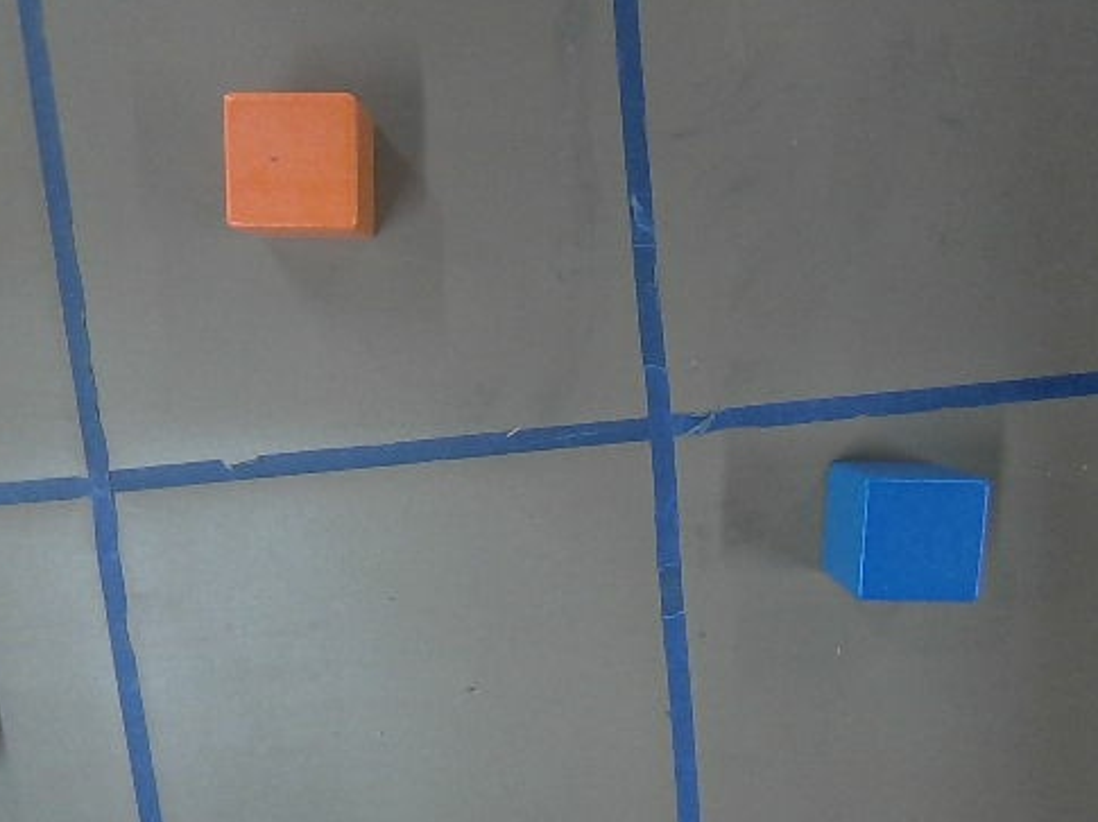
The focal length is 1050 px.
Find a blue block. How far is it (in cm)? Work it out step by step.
Location: (906, 524)
Opposite edges: (824, 527), (985, 536)
Span in pixels = √((985 − 824)² + (536 − 527)²) = 161 px
True span ≈ 6.4 cm
Depth = focal length × true span ÷ span in pixels = 1050 × 6.4 ÷ 161 = 41.7 cm
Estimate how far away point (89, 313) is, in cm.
44.9
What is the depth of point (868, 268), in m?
0.442
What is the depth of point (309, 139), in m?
0.388
